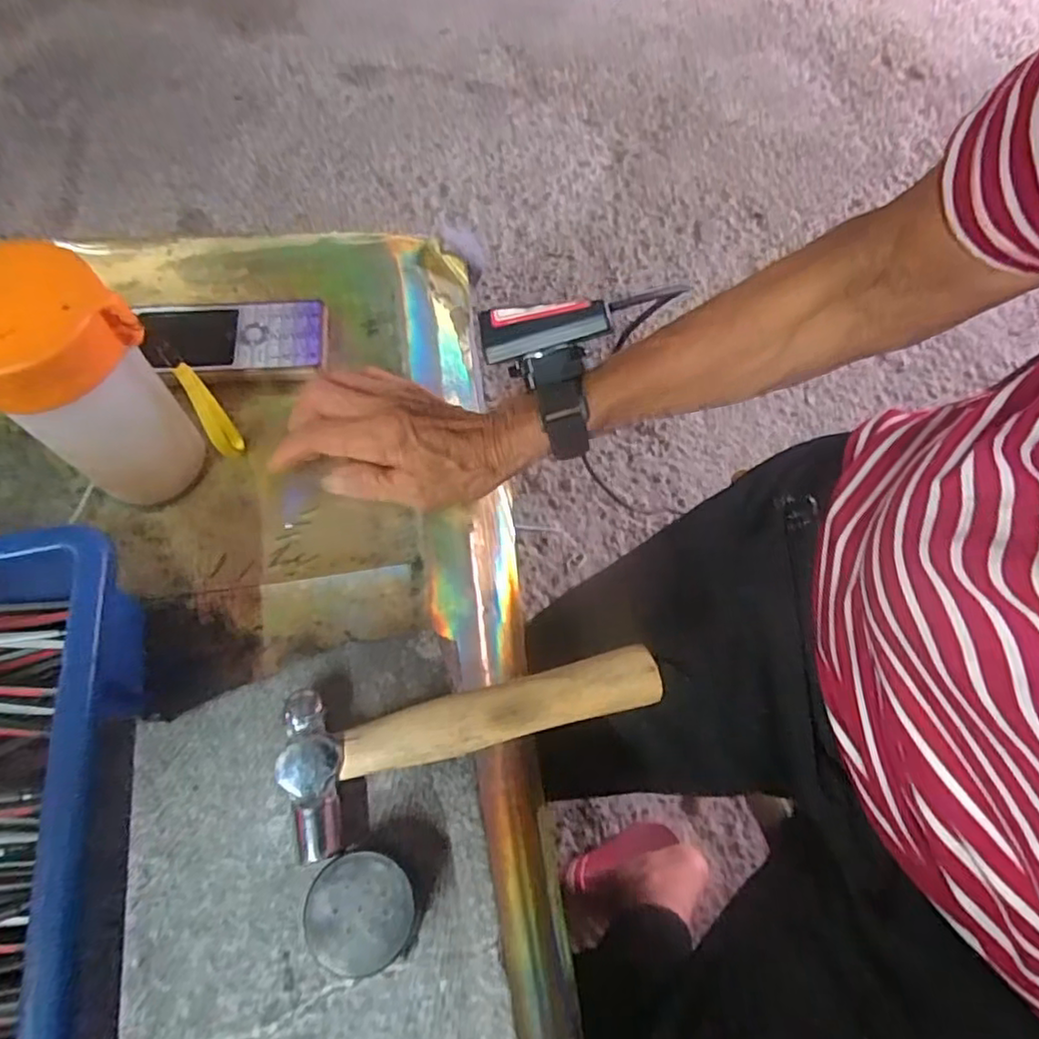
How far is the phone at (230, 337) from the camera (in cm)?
40.5
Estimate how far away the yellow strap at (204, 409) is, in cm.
34.5
